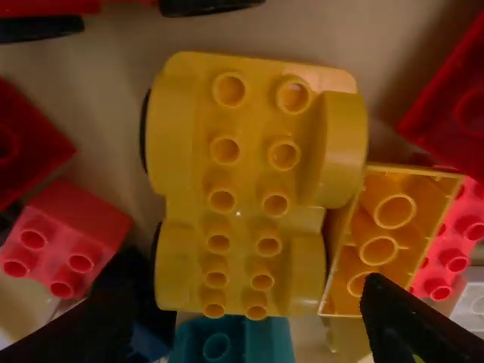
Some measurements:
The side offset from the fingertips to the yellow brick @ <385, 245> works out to 4.6cm right.
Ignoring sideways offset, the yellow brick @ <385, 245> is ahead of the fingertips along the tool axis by 1.0cm.
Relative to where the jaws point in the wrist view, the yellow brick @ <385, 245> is 1.0cm up.
